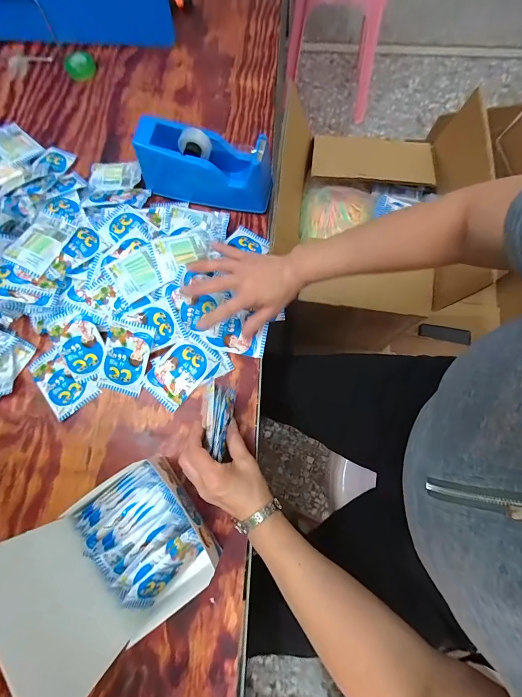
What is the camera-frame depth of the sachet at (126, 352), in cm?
47.0
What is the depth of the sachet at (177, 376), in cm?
47.5
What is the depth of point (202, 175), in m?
0.491
